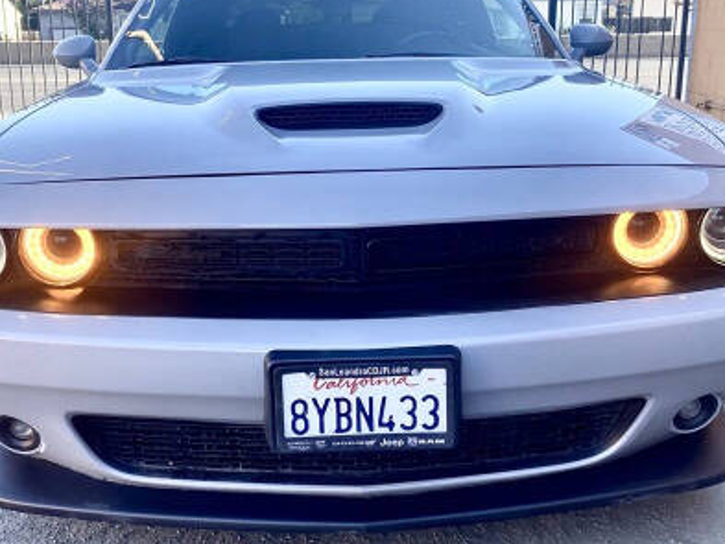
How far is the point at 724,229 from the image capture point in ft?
5.99

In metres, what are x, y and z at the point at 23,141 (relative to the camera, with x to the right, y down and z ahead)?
(-0.72, -0.28, 1.83)

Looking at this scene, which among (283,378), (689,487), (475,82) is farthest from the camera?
(475,82)

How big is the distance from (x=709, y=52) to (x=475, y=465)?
8344mm

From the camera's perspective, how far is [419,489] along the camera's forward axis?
1692 mm

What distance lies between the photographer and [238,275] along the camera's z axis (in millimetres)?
1673

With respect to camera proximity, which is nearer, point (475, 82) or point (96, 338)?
point (96, 338)

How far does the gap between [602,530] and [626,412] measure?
39cm

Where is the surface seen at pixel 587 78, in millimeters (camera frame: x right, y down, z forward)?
(635, -548, 2478)

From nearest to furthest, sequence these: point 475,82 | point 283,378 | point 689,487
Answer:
point 283,378 → point 689,487 → point 475,82

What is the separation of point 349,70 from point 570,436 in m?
1.17

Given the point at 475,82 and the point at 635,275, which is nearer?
the point at 635,275

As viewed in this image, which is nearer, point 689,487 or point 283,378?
point 283,378

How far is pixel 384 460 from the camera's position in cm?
172

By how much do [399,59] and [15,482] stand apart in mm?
1586

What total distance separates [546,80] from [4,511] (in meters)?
1.77

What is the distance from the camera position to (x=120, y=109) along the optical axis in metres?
2.01

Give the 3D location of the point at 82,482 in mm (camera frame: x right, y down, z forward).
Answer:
(-580, 434, 1787)

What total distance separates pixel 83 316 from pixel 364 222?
552mm

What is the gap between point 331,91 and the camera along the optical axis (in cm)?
206

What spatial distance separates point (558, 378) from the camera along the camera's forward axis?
1.61m

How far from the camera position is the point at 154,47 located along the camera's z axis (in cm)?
289

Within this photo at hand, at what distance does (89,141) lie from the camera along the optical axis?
179 centimetres
